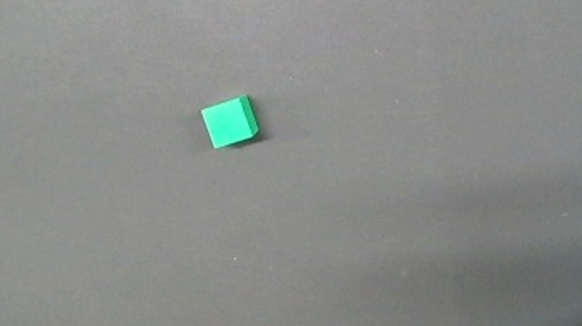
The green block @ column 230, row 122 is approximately 4.3 cm in width.
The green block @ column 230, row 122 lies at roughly 56.8 cm from the camera.
